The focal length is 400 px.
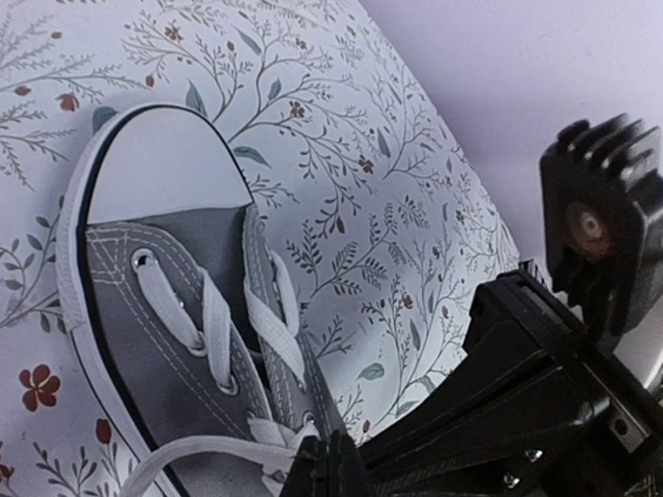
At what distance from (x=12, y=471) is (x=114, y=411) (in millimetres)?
47

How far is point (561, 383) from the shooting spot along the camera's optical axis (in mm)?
108

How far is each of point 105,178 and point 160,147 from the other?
0.080ft

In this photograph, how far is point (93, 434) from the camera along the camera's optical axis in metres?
0.12

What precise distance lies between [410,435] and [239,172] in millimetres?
120

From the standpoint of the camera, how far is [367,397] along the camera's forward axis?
0.752ft

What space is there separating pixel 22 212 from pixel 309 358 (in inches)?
5.02

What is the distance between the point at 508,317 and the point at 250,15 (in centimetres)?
29.6

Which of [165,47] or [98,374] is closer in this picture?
[98,374]

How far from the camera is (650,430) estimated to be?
90mm

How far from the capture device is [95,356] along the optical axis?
11.4 centimetres

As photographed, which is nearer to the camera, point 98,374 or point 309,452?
point 309,452

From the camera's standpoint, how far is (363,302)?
0.849 feet

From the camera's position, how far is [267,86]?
0.27m

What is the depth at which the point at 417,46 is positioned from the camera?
51.6 centimetres

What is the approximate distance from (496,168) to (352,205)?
1.232 ft

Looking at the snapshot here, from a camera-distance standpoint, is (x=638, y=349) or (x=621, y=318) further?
(x=638, y=349)

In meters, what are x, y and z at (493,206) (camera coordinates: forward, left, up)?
(0.546, -0.233, 0.061)

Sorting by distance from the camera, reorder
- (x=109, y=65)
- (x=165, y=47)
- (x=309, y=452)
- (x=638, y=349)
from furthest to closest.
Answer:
(x=165, y=47) → (x=109, y=65) → (x=638, y=349) → (x=309, y=452)

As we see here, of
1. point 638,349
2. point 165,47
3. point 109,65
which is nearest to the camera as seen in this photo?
point 638,349

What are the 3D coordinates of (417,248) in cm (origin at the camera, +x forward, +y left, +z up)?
(33.7, -7.4, 0.0)

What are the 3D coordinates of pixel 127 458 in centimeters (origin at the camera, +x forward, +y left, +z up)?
(12.5, 7.8, -8.0)

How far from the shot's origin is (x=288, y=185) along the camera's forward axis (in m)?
0.25
